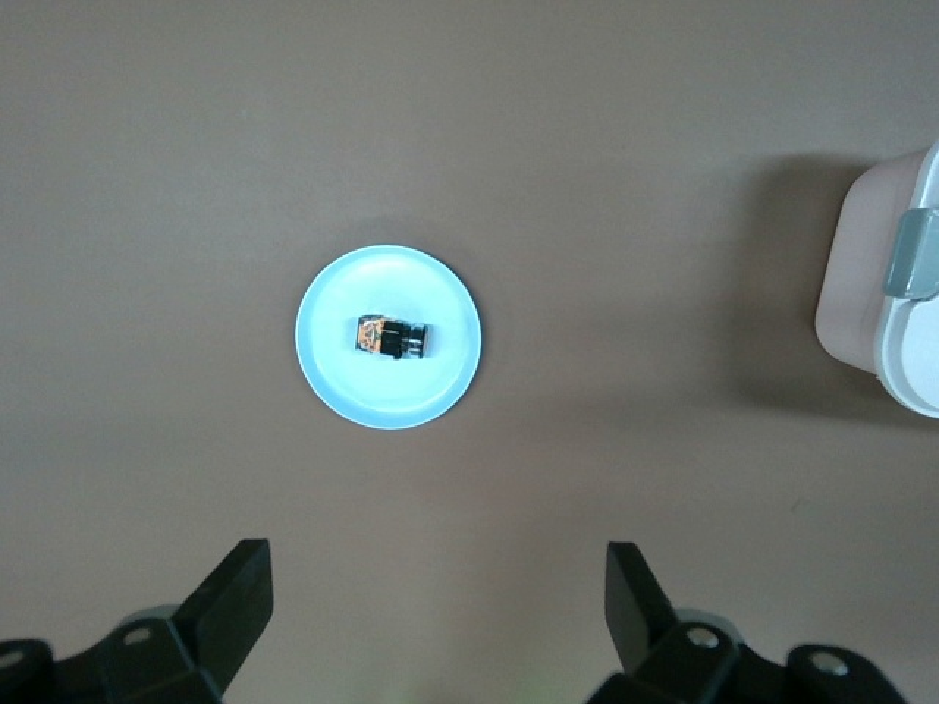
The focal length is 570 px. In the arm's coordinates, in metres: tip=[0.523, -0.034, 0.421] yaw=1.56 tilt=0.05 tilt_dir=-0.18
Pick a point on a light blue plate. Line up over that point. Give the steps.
Light blue plate: pixel (383, 392)
Where the gripper would land: (468, 362)
Gap right in the picture ≈ -0.089 m
Gap up in the picture ≈ -0.032 m
Picture right, in the arm's axes = (cos(yaw), sin(yaw)) = (cos(1.56), sin(1.56)) = (0.011, 1.000)
Picture up, in the arm's axes = (-sin(yaw), cos(yaw)) = (-1.000, 0.011)
Move = gap right * picture right + gap up * picture up = -0.089 * (0.011, 1.000) + (-0.032) * (-1.000, 0.011) = (0.031, -0.089) m
Target = tip + move = (0.523, -0.034) + (0.031, -0.089) = (0.554, -0.123) m
Distance to move = sqrt(0.031^2 + (-0.089)^2) = 0.094 m
Already lined up (within 0.02 m)? 0.094 >= 0.02, so no
